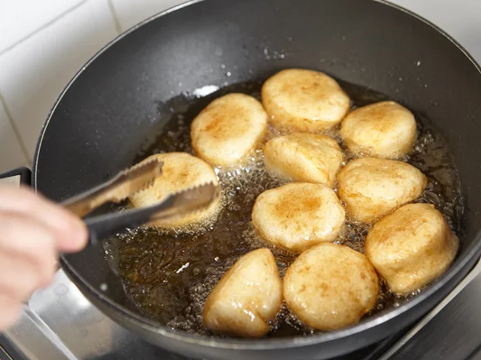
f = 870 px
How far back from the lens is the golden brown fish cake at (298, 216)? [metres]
0.563 m
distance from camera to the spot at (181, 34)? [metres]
0.661 m
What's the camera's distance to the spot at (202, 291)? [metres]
0.556 m
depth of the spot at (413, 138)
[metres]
0.622 m
